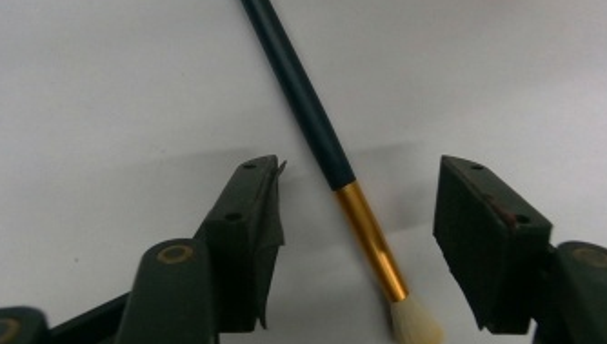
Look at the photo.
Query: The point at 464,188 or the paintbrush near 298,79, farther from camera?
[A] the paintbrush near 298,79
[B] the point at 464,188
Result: A
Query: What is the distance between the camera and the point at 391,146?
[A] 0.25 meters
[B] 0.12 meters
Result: B
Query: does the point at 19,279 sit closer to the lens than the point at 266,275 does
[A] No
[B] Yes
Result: A
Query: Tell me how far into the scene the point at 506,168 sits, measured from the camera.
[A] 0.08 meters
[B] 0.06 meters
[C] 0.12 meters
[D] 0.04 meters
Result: C
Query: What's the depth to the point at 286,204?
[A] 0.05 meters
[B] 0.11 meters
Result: B
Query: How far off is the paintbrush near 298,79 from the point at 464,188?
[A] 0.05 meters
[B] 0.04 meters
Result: A
